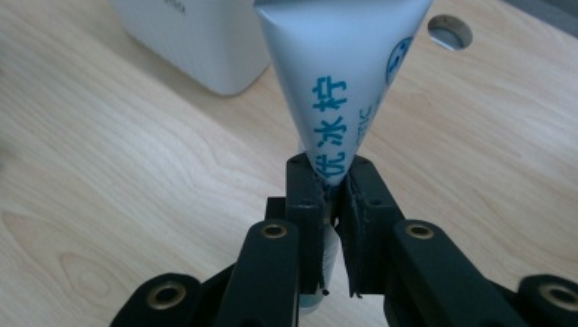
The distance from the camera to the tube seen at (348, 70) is 6.5 cm.
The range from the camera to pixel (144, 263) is 23.2 cm.
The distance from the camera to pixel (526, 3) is 122.2 cm.
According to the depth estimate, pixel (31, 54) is 29.3 cm from the camera.
